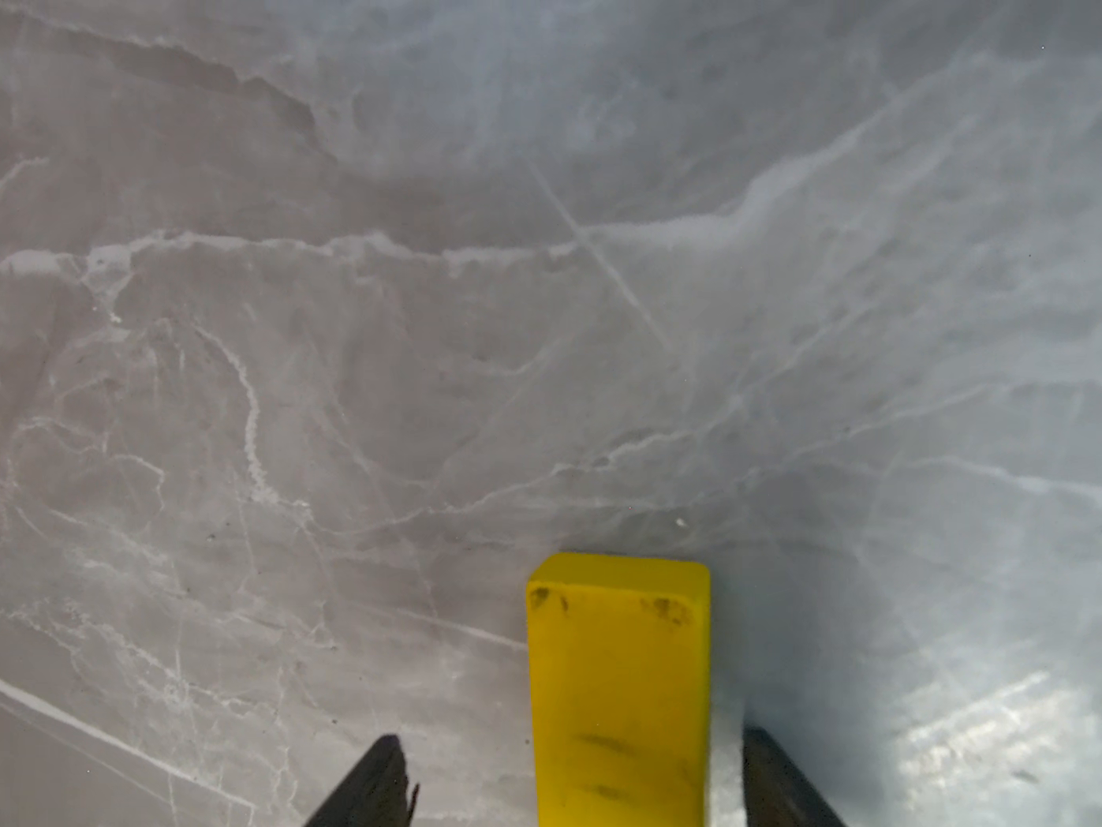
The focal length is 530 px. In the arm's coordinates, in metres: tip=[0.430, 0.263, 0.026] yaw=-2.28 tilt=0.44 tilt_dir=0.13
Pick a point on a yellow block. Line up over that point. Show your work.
Yellow block: pixel (621, 737)
Spot straight below the gripper: (577, 765)
Offset right in the picture ≈ 0.009 m
Offset up in the picture ≈ 0.010 m
Picture right, in the arm's axes = (cos(yaw), sin(yaw)) = (cos(-2.28), sin(-2.28)) = (-0.651, -0.759)
Picture up, in the arm's axes = (-sin(yaw), cos(yaw)) = (0.759, -0.651)
Move = offset right · picture right + offset up · picture up = 0.009 · (-0.651, -0.759) + 0.010 · (0.759, -0.651) = (0.002, -0.013) m
Target = tip + move = (0.430, 0.263) + (0.002, -0.013) = (0.432, 0.250) m
Distance to move = √(0.002² + (-0.013)²) = 0.013 m
Lined up before moving (within 0.02 m)? 0.013 < 0.02, so yes
